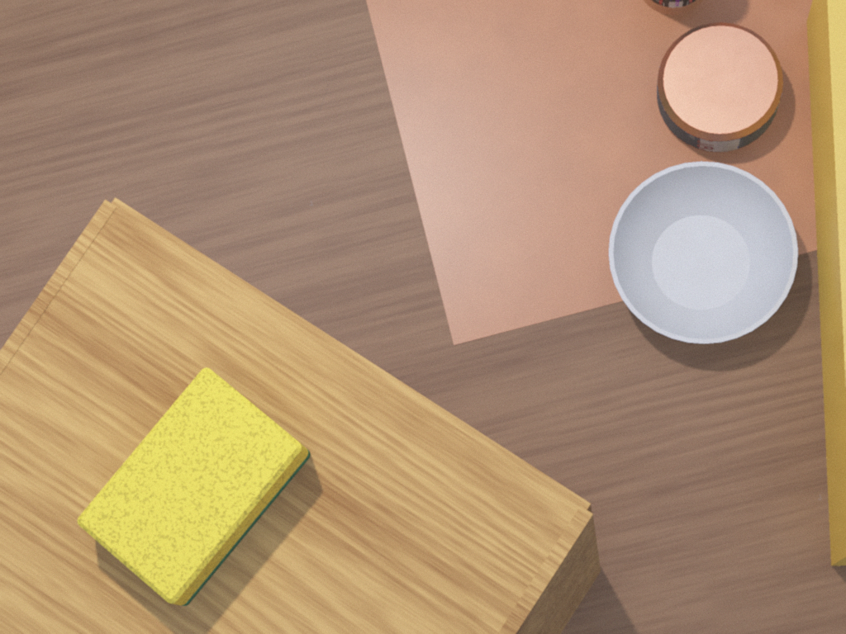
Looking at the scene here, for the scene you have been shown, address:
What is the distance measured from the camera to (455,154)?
131.5cm

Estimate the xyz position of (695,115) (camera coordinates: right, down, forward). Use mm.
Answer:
(185, -137, 1267)

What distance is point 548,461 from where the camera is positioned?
49.84 inches

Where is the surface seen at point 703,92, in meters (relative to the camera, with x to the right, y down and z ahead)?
(0.191, -0.153, 1.270)

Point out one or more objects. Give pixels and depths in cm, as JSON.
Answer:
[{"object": "can", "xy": [719, 87], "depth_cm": 126.9}]

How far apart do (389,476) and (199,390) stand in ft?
0.318

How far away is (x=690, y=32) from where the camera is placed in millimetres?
1281

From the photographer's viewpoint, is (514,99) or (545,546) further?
(514,99)

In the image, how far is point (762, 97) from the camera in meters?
1.265

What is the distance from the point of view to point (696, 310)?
1271 millimetres

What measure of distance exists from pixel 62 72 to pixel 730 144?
1.590 feet

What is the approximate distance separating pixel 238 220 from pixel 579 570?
427 mm

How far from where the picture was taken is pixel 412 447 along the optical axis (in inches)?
34.33

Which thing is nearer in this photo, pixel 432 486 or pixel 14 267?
pixel 432 486

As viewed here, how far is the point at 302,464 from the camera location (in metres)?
0.872

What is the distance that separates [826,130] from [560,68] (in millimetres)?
207

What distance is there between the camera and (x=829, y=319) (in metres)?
1.210
